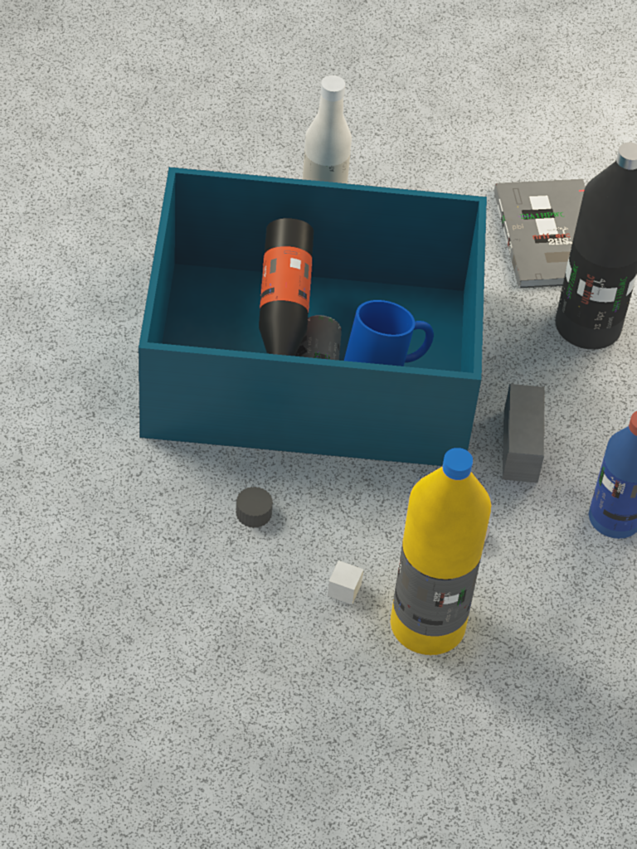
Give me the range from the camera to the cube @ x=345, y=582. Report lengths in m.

I'd say 2.36 m.

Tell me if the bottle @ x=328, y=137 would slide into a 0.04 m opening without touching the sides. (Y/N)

N

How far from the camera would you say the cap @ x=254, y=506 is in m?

Its depth is about 2.42 m.

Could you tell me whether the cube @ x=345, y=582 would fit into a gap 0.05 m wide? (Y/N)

Y

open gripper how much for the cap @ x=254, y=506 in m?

Looks like 0.04 m.

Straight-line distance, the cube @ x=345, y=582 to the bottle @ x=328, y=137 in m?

approx 0.61 m

